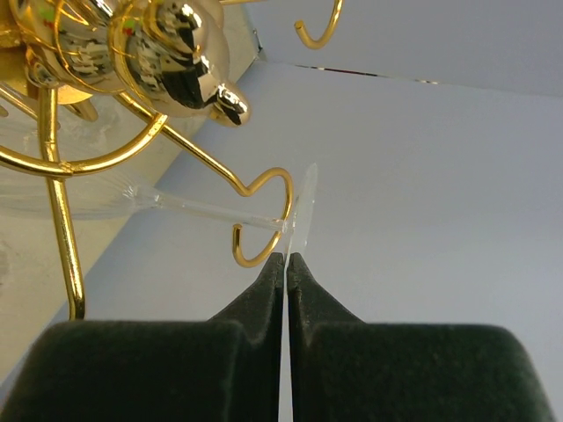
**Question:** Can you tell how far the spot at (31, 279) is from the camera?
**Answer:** Somewhere near 37.4 centimeters.

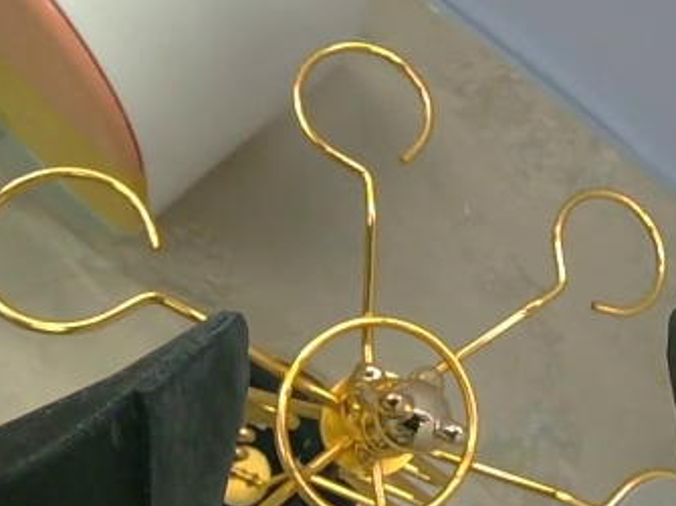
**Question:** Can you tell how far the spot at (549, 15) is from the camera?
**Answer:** Somewhere near 64.8 centimeters.

